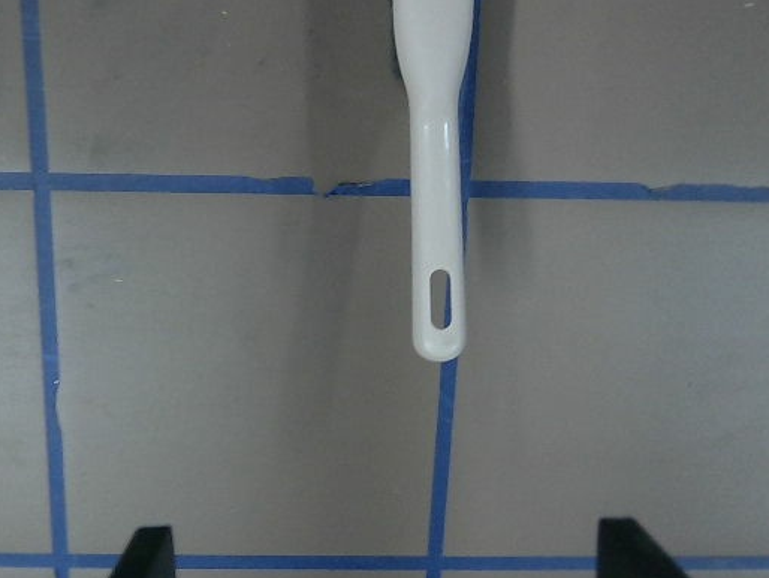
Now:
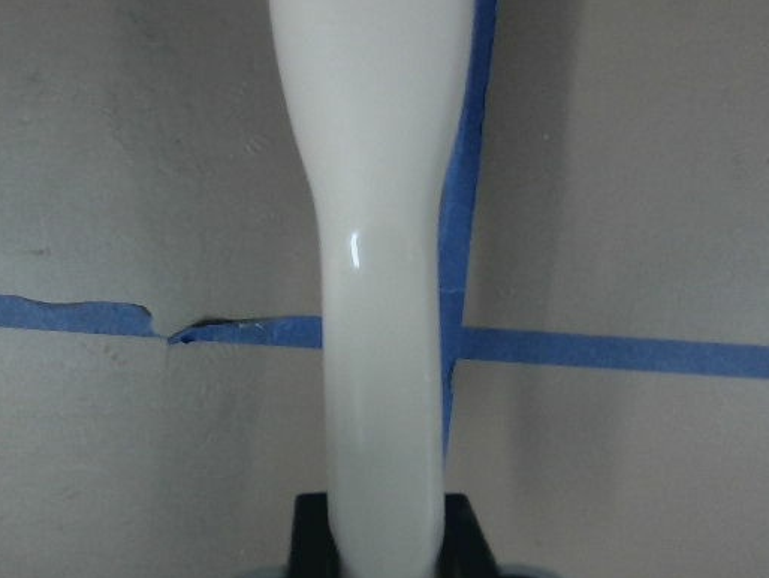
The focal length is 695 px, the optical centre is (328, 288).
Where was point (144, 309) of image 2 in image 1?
[310, 179]
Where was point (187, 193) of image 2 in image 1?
[334, 118]
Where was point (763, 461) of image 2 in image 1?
[622, 245]
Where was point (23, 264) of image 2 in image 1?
[250, 158]
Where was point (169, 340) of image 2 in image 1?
[324, 195]
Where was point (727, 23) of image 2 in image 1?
[579, 29]
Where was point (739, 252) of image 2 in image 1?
[597, 135]
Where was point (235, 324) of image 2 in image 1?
[356, 184]
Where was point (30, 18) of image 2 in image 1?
[262, 37]
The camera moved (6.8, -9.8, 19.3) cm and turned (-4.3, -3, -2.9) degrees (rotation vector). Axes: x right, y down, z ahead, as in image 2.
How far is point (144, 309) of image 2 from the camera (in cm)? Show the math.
Same point in image 1: (310, 179)
Lens distortion: small
Without the rotation = (310, 179) rotated by (4.3, 3, 2.9) degrees = (353, 125)
Parallax in x = 353 - 144 = 209 px
Pixels from centre = 353 - 328 = 25 px
Depth = (focal length * move right - pixels from centre * move ahead) / parallax = (695 * 6.8 - 25 * 19.3) / 209 = (4726 - 482.5) / 209 = 4243.5 / 209 = 20.3 cm
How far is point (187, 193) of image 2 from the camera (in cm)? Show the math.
Same point in image 1: (334, 118)
Lens distortion: small
Without the rotation = (334, 118) rotated by (4.3, 3, 2.9) degrees = (381, 63)
Parallax in x = 381 - 187 = 194 px
Pixels from centre = 381 - 328 = 53 px
Depth = (focal length * move right - pixels from centre * move ahead) / parallax = (695 * 6.8 - 53 * 19.3) / 194 = (4726 - 1022.9) / 194 = 3703.1 / 194 = 19.1 cm
